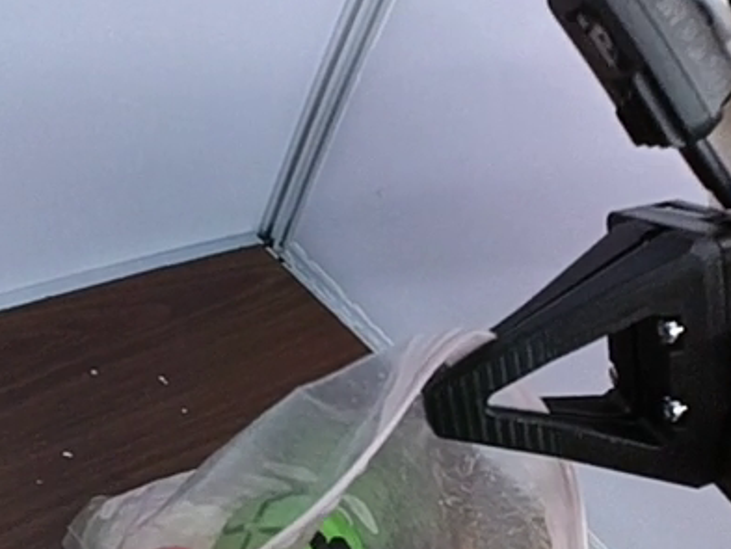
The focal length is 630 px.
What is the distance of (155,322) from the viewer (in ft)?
1.80

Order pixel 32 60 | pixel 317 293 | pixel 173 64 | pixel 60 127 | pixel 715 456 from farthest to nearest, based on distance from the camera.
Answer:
pixel 317 293
pixel 173 64
pixel 60 127
pixel 32 60
pixel 715 456

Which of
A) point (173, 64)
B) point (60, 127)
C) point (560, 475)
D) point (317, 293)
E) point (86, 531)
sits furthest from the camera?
point (317, 293)

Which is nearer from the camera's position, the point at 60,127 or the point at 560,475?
the point at 560,475

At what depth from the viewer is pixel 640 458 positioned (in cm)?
14.9

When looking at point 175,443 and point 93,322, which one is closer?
point 175,443

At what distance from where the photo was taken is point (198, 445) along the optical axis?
1.518 ft

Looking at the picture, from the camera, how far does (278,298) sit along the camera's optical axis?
0.65 metres

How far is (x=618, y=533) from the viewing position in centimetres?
55.9

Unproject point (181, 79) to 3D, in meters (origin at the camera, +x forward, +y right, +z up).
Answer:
(0.533, -0.166, 0.178)

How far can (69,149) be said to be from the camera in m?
0.48

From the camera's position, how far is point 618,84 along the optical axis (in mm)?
147

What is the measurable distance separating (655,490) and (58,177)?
617mm

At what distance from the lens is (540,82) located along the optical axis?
0.54 metres

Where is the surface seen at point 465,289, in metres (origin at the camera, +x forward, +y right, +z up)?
(0.627, 0.102, -0.015)

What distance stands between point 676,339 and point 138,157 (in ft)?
1.69

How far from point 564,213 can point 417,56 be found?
0.22m

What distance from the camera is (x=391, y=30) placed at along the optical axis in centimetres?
62.3

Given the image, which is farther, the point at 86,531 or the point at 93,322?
the point at 93,322

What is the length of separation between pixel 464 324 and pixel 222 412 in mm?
266

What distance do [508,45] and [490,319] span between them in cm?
26.8

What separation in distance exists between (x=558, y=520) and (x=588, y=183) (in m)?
0.41

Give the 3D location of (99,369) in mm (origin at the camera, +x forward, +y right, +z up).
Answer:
(480, -220, -76)
